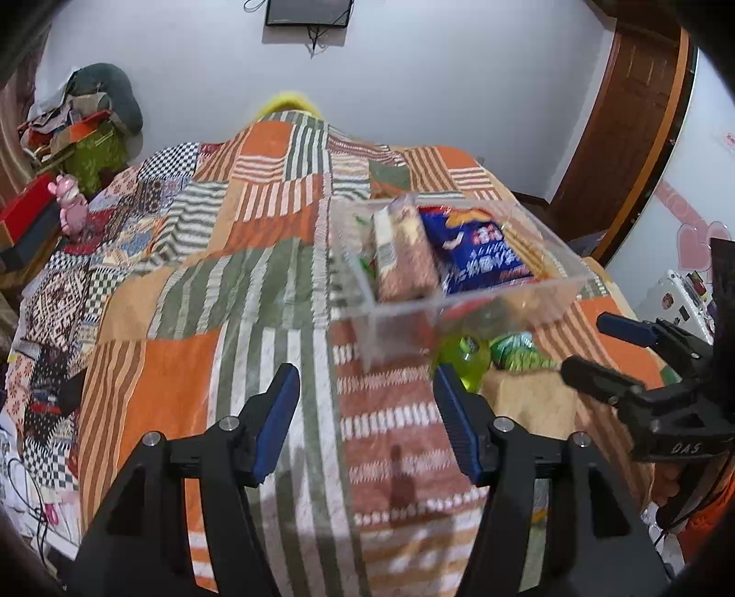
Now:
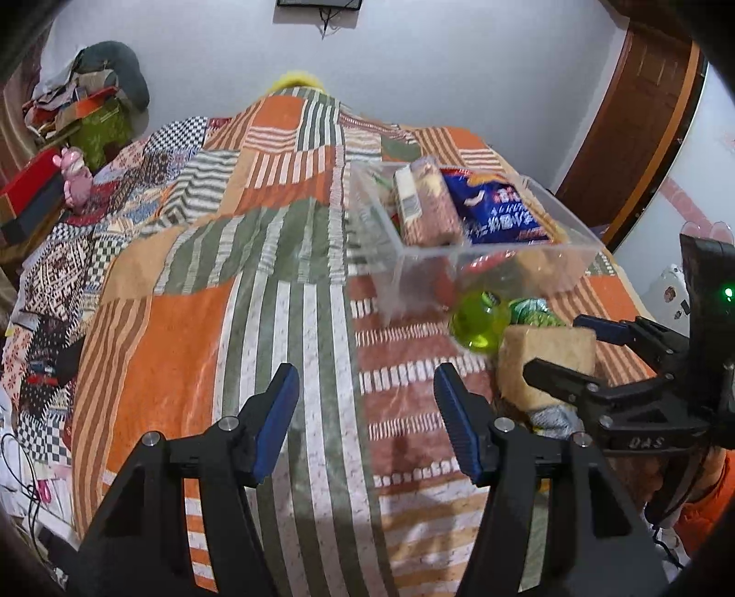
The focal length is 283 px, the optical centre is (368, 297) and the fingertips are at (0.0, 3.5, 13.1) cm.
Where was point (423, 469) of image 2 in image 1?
[401, 509]
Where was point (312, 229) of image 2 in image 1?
[295, 272]
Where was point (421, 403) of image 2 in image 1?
[399, 448]
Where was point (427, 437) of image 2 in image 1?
[405, 481]
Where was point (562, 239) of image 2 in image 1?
[548, 270]
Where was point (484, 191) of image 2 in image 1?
[463, 233]
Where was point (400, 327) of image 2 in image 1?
[381, 372]
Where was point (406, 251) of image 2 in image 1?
[378, 309]
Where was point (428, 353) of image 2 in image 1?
[407, 399]
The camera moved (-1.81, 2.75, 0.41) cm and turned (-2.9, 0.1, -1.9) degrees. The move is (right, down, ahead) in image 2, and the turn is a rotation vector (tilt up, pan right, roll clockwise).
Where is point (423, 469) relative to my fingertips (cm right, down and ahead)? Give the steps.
Match in image 1: (401, 509)
Lens distortion: too large to triangulate
Depth ≈ 15.6 cm
Right of the camera ≈ 3.6 cm
Down from the camera ≈ 11.2 cm
From the fingertips = (right, down, depth) − fingertips = (3.6, 11.2, 15.6) − (0.0, 3.5, 13.1) = (3.6, 7.7, 2.5) cm
Would closing now pinch that exact spot? no
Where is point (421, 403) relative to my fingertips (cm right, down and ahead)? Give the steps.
Match in image 1: (399, 448)
Lens distortion: significant, but it mostly cancels in the depth
Without the rotation = (399, 448) rotated by (2.9, -0.1, 1.9) degrees = (393, 431)
Disparity in x = 393 − 421 = -28 px
Pixels from centre = 393 − 368 = 25 px
Depth = (focal length × move right − pixels from centre × move ahead) ÷ disparity = (283 × (-1.81) − 25 × 0.41) ÷ (-28) = (-512.23 − 10.25) ÷ (-28) = -522.48 ÷ (-28) = 18.7 cm
Right of the camera ≈ 3.7 cm
Down from the camera ≈ 7.5 cm
From the fingertips = (right, down, depth) − fingertips = (3.7, 7.5, 18.7) − (0.0, 3.5, 13.1) = (3.7, 4.0, 5.6) cm
Would closing now pinch that exact spot? no
